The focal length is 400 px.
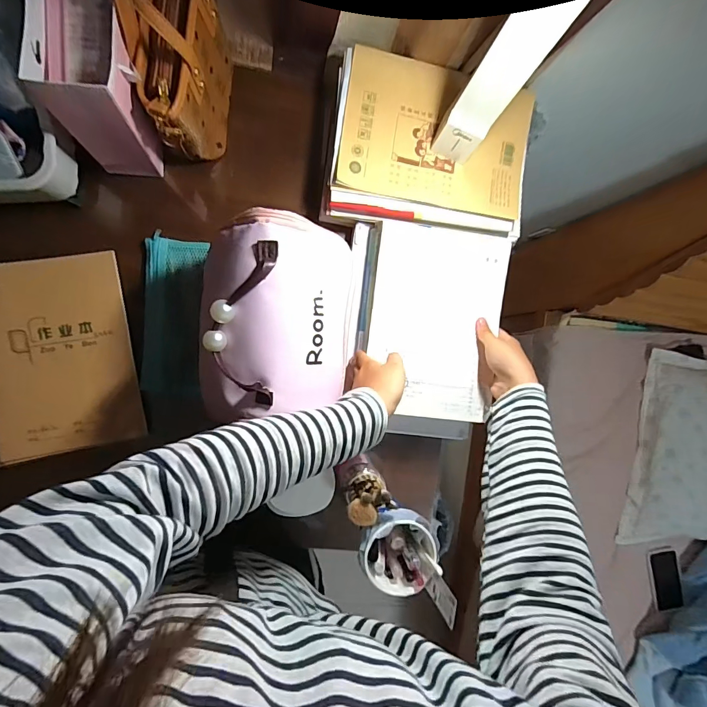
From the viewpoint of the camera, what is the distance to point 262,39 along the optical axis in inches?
22.26

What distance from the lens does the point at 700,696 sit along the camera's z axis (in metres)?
1.00

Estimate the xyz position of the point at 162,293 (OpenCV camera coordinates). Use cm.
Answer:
(-26.7, -8.3, 55.9)

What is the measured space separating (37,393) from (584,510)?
1.27m

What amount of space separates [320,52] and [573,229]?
2.447 ft

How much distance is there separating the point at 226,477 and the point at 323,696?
0.15 meters

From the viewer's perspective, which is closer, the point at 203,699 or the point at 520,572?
the point at 203,699

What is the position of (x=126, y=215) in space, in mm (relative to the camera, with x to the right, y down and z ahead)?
(-361, -220, 638)

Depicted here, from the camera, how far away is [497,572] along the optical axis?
14.88 inches

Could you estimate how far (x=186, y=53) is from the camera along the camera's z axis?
429 millimetres

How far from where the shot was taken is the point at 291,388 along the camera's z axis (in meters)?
0.43

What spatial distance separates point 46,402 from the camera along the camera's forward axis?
0.54 meters

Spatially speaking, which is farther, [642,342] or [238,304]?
[642,342]

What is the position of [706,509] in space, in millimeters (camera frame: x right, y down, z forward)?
(892, 395, 1012)

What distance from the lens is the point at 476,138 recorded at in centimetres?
51.3

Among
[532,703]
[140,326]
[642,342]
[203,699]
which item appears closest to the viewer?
[203,699]

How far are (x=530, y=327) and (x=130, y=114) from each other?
1.02m

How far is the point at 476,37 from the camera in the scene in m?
0.49

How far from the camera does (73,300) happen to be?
0.55 m

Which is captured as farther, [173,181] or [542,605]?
[173,181]

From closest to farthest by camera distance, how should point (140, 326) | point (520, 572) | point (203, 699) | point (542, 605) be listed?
point (203, 699) < point (542, 605) < point (520, 572) < point (140, 326)

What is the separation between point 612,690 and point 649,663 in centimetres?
114.0

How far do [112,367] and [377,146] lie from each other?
18.63 inches
